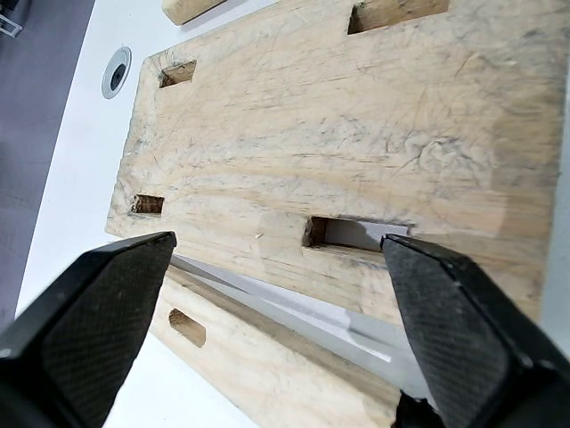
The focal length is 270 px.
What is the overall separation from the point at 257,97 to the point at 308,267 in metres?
0.091

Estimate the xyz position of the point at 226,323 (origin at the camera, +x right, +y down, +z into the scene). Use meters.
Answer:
(-0.029, 0.045, 0.129)

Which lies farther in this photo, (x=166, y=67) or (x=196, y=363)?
(x=166, y=67)

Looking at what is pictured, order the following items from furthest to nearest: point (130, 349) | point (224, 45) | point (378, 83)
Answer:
1. point (224, 45)
2. point (378, 83)
3. point (130, 349)

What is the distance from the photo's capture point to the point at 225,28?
164mm

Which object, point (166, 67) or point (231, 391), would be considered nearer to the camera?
point (231, 391)

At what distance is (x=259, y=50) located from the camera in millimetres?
144

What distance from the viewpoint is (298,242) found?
0.112 metres

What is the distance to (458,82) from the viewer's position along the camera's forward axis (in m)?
0.090

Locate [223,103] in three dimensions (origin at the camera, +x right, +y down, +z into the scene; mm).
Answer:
(-36, -71, 153)

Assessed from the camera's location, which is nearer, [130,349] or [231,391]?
[130,349]

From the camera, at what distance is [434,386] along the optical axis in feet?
0.219

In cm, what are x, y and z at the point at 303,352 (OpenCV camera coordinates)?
(0.7, 5.0, 10.8)

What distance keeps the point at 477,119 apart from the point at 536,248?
0.042 metres

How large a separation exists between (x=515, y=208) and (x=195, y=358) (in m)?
0.145

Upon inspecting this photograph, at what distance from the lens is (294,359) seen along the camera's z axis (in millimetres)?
107

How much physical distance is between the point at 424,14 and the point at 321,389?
149 millimetres

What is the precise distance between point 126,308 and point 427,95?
0.116 meters

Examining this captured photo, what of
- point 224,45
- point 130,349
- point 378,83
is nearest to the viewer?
point 130,349

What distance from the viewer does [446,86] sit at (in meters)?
0.092

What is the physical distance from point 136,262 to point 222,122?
10.3cm

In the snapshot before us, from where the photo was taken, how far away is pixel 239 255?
0.128m

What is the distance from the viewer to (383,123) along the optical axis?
101mm
